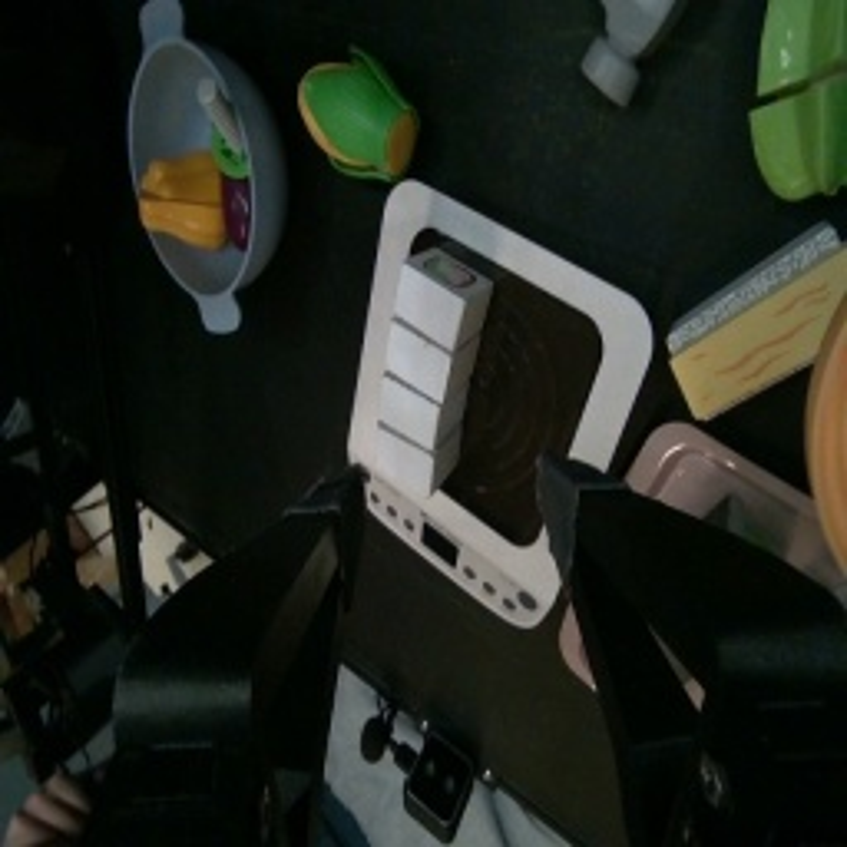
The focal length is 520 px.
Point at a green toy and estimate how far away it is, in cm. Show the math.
Position in the image: (355, 114)
Opposite edges: (324, 146), (398, 91)
Span in pixels = √((398 − 324)² + (146 − 91)²) = 92 px
Physical span ≈ 4.8 cm
Distance from the camera = focal length × physical span / span in pixels = 520 × 4.8 / 92 = 27.1 cm
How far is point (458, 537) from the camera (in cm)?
33.0
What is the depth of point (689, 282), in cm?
25.5
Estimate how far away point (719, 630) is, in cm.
7.1
